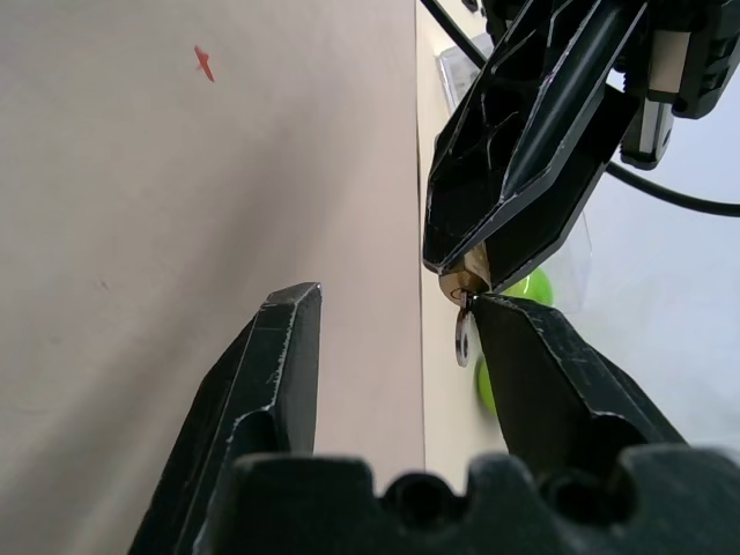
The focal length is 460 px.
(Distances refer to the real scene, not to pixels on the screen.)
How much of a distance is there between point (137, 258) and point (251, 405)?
0.137 m

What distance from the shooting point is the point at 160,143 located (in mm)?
194

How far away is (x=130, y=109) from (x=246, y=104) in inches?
2.88

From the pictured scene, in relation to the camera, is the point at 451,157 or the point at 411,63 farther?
the point at 411,63

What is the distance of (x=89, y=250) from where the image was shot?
159 mm

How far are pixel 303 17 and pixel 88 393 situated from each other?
26.9 centimetres

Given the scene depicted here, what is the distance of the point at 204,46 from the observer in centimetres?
22.6

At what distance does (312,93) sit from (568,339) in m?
0.271

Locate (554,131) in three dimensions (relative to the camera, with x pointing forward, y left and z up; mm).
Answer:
(96, -40, 31)

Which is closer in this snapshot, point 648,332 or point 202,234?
point 202,234

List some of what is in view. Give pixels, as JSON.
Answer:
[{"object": "key", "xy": [465, 334]}]

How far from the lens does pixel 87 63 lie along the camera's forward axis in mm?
173

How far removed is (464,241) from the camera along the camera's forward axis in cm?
10.2

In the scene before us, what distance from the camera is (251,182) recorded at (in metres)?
0.238

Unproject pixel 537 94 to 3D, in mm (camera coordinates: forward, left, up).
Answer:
(92, -35, 37)

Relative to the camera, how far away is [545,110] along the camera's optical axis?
93 millimetres

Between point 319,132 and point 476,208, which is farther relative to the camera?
point 319,132

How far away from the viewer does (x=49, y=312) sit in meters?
0.145
